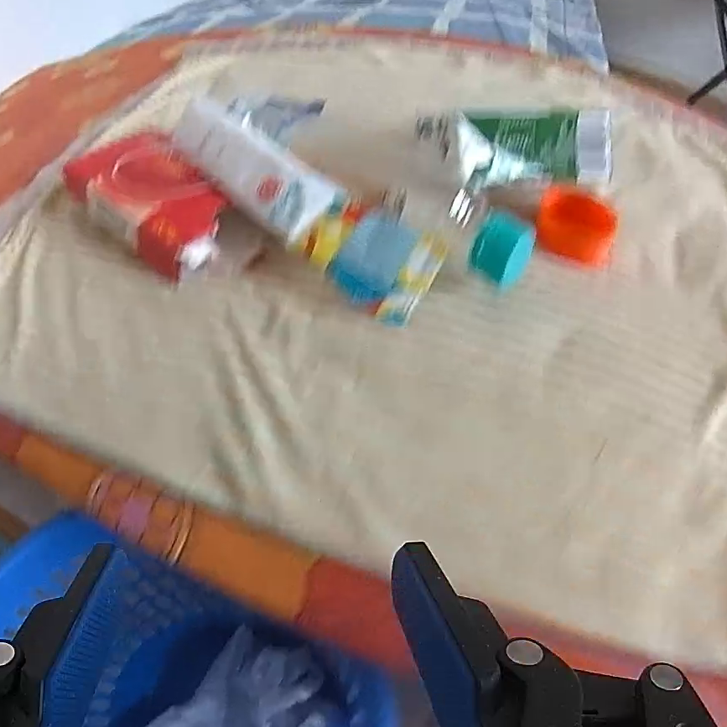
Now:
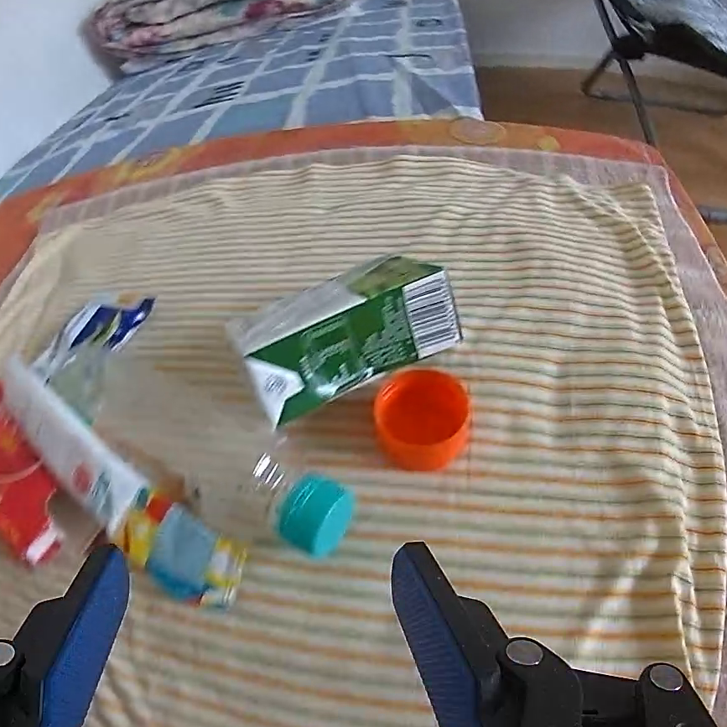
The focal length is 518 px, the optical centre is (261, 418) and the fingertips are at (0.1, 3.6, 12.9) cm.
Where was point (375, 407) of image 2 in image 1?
[540, 206]
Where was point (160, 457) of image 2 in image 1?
[360, 177]
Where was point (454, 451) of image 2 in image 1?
[602, 253]
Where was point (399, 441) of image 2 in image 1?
[559, 232]
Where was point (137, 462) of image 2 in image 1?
[334, 177]
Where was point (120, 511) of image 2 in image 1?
[309, 216]
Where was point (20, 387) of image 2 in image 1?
[201, 121]
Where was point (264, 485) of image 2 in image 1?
[455, 223]
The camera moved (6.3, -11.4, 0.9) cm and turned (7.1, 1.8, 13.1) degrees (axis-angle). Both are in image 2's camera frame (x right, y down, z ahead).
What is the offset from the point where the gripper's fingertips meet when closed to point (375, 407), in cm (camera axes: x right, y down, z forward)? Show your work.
Same point in image 1: (540, 206)
Lens distortion: too large to triangulate
Depth: about 24.5 cm
Right of the camera = (x - centre x) * depth / focal length = (375 - 261) * 24.5 / 518 = 5.4 cm
Down from the camera = (y - centre y) * depth / focal length = (407 - 418) * 24.5 / 518 = -0.5 cm
From the fingertips = (right, down, depth) - fingertips = (5.4, -0.5, 24.5) - (0.1, 3.6, 12.9) = (5.3, -4.1, 11.6) cm
Between the fingers? no
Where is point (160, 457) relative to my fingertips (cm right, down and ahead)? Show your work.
Same point in image 1: (360, 177)
Lens distortion: too large to triangulate
Depth: about 23.6 cm
Right of the camera = (x - centre x) * depth / focal length = (160 - 261) * 23.6 / 518 = -4.6 cm
Down from the camera = (y - centre y) * depth / focal length = (457 - 418) * 23.6 / 518 = 1.8 cm
From the fingertips = (right, down, depth) - fingertips = (-4.6, 1.8, 23.6) - (0.1, 3.6, 12.9) = (-4.7, -1.8, 10.7) cm
Between the fingers? no
